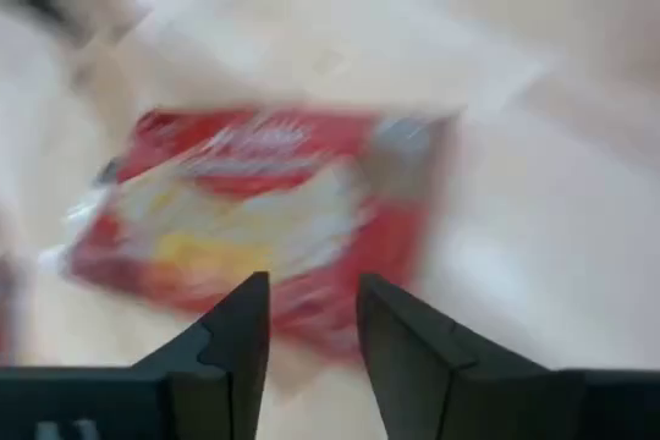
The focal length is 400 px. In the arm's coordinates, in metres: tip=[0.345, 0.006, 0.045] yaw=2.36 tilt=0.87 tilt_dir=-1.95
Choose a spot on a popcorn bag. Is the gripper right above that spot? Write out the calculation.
Popcorn bag: at (279, 191)
Spot straight below the gripper: (336, 304)
Offset right in the picture ≈ -0.018 m
Offset up in the picture ≈ 0.042 m
Picture right, in the arm's axes = (cos(yaw), sin(yaw)) = (cos(2.36), sin(2.36)) = (-0.710, 0.704)
Picture up, in the arm's axes = (-sin(yaw), cos(yaw)) = (-0.704, -0.710)
Move = offset right × picture right + offset up × picture up = -0.018 × (-0.710, 0.704) + 0.042 × (-0.704, -0.710) = (-0.017, -0.042) m
Goal = tip + move = (0.345, 0.006) + (-0.017, -0.042) = (0.328, -0.036) m
Length of the move = √((-0.017)² + (-0.042)²) = 0.045 m
Lined up (within 0.02 m)? 0.045 ≥ 0.02, so no
